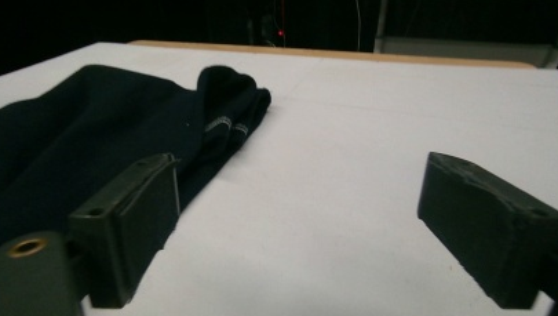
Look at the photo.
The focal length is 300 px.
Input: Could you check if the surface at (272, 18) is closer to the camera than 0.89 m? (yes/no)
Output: No
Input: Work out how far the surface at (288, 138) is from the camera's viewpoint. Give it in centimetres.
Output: 28 cm
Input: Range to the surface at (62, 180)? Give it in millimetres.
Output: 218 mm
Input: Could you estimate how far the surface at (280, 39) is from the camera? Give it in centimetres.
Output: 200 cm
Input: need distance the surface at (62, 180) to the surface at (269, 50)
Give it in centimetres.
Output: 44 cm
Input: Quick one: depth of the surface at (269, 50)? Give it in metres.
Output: 0.57 m
